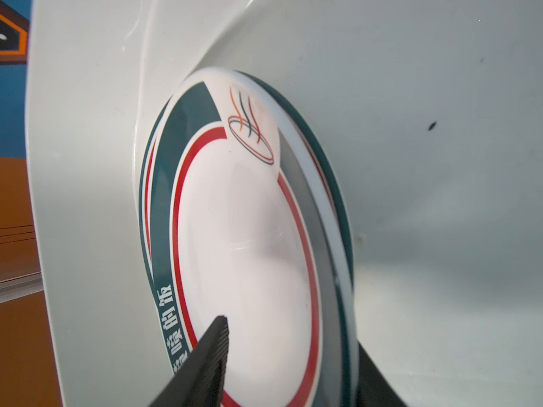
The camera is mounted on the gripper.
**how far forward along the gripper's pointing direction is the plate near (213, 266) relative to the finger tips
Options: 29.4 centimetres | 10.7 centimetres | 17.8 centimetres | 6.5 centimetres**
6.5 centimetres

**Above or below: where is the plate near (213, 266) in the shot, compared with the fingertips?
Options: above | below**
above

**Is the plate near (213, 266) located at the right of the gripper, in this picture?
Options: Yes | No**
No

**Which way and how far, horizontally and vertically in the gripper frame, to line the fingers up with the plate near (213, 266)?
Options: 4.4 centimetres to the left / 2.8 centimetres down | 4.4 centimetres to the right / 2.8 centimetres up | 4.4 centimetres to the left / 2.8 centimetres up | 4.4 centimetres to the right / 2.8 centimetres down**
4.4 centimetres to the left / 2.8 centimetres down

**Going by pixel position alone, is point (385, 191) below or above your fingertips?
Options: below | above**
above

